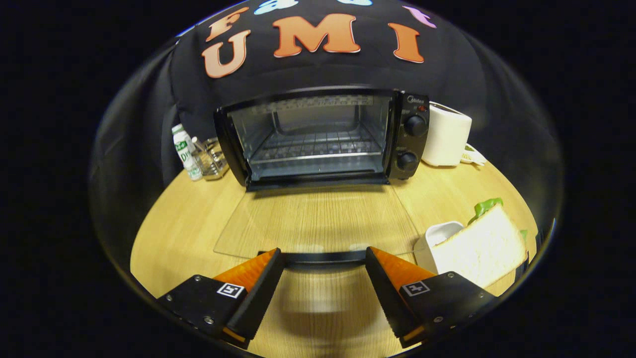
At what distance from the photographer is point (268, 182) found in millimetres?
287

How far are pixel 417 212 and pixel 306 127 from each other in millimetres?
352

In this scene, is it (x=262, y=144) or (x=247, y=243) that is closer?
(x=247, y=243)

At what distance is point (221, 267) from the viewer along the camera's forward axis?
0.17 metres

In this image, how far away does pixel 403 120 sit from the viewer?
201 mm

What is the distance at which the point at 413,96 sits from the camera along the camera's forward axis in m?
0.17

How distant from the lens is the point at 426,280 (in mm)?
66

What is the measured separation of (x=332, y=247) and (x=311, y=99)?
232mm

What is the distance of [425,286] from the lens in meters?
0.06

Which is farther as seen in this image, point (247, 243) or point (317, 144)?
point (317, 144)

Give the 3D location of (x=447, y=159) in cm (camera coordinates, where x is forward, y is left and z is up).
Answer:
(30.9, -30.6, 7.4)

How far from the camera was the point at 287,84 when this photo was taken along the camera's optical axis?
0.55m

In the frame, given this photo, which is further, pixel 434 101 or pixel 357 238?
pixel 434 101

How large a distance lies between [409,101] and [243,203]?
349mm

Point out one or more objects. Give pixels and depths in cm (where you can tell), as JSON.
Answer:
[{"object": "sandwich", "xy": [484, 243]}, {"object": "toaster oven", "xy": [318, 136]}, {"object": "white dish", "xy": [433, 235], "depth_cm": 17.2}, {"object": "wooden table", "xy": [174, 234]}]

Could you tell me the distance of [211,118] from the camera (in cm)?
65.5

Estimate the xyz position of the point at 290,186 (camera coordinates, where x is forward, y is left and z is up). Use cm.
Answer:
(28.3, 5.7, -0.2)

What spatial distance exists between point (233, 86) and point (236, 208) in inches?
26.78
